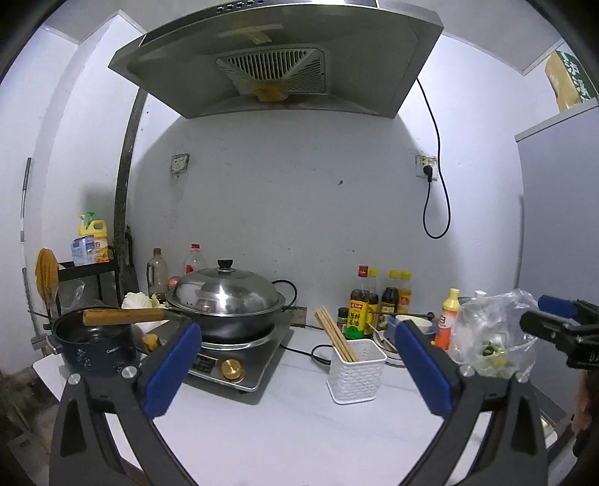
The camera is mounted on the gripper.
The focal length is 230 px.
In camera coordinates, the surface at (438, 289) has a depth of 0.764m.
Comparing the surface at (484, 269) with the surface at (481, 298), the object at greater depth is the surface at (484, 269).
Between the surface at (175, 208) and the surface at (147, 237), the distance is 0.220m.
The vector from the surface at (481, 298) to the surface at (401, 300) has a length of 0.349m.
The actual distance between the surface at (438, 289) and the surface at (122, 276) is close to 1.378m.
